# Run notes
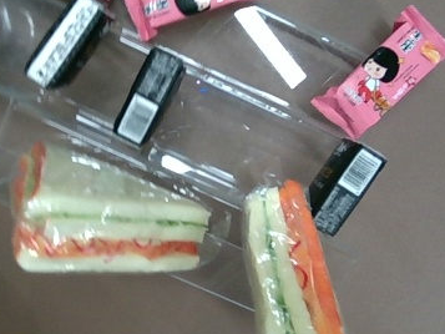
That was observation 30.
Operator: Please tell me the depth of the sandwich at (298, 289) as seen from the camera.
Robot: ~31.3 centimetres
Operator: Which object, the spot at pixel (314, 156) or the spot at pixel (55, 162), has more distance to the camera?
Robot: the spot at pixel (314, 156)
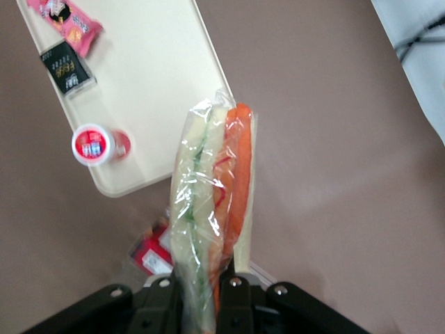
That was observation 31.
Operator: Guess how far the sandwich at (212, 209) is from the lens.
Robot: ~13.5 centimetres
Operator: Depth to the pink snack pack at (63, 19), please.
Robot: ~39.7 centimetres
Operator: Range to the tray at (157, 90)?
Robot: ~43.9 centimetres
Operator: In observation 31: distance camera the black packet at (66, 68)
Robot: ~41.2 centimetres
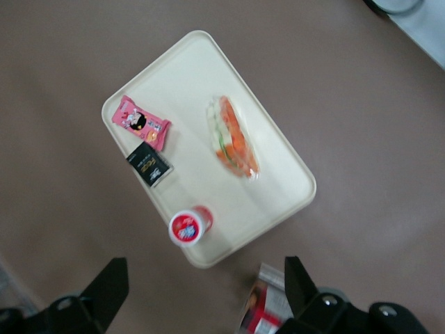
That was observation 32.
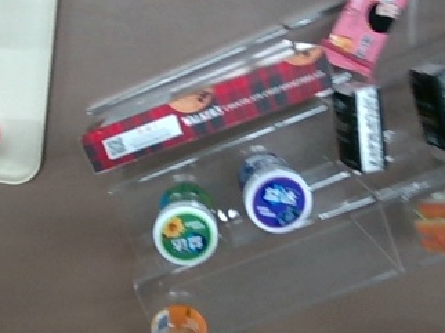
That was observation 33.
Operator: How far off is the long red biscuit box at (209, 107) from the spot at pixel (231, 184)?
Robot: ~13.7 centimetres
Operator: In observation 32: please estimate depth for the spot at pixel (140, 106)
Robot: ~52.0 centimetres
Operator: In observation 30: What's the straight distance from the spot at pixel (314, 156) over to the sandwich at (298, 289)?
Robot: ~22.8 centimetres
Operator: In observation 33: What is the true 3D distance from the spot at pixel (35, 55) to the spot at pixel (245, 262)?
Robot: ~34.2 centimetres
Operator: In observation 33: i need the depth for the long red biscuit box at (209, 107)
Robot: ~49.5 centimetres
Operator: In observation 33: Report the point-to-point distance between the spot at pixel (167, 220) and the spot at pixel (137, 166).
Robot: ~16.5 centimetres
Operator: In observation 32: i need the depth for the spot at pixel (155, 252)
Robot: ~51.0 centimetres
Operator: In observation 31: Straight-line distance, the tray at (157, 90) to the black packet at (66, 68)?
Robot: ~14.0 centimetres
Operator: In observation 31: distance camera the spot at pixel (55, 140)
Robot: ~45.0 centimetres
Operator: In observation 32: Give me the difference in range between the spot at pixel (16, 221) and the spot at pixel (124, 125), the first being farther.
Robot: ~8.0 centimetres
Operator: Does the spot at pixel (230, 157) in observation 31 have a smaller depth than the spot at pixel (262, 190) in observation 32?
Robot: yes
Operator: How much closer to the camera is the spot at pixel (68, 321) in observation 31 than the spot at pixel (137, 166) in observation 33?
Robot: 51.5 centimetres
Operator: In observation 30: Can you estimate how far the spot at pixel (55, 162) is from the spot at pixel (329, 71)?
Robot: ~31.3 centimetres
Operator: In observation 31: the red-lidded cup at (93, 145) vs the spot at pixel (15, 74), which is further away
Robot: the spot at pixel (15, 74)
